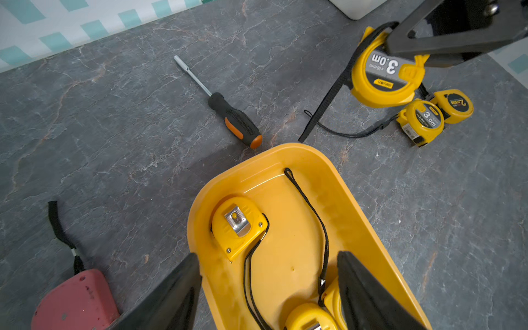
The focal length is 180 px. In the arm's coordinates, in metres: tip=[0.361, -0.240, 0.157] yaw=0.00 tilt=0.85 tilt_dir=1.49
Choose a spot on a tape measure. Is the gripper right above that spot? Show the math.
Tape measure: pixel (236, 225)
Going straight down, the gripper lands at: (256, 249)
Offset right in the picture: about -0.023 m
Offset up in the picture: about 0.024 m
Picture right, in the arm's axes = (cos(yaw), sin(yaw)) = (cos(0.00), sin(0.00)) = (1.000, 0.000)
Picture up, in the arm's axes = (-sin(yaw), cos(yaw)) = (0.000, 1.000)
Move = offset right * picture right + offset up * picture up = -0.023 * (1.000, 0.000) + 0.024 * (0.000, 1.000) = (-0.023, 0.024) m
Goal = tip + move = (0.361, -0.240) + (-0.023, 0.024) = (0.338, -0.216) m
Length of the move = sqrt((-0.023)^2 + 0.024^2) = 0.033 m
Lined up (within 0.02 m)? 0.033 >= 0.02, so no
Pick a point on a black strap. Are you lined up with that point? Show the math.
Black strap: pixel (78, 266)
Going straight down, the gripper lands at: (256, 249)
Offset right in the picture: about -0.189 m
Offset up in the picture: about -0.014 m
Picture right, in the arm's axes = (cos(yaw), sin(yaw)) = (cos(0.00), sin(0.00)) = (1.000, 0.000)
Picture up, in the arm's axes = (-sin(yaw), cos(yaw)) = (0.000, 1.000)
Move = offset right * picture right + offset up * picture up = -0.189 * (1.000, 0.000) + (-0.014) * (0.000, 1.000) = (-0.189, -0.014) m
Goal = tip + move = (0.361, -0.240) + (-0.189, -0.014) = (0.172, -0.254) m
Length of the move = sqrt((-0.189)^2 + (-0.014)^2) = 0.190 m
Lined up (within 0.02 m)? 0.190 >= 0.02, so no
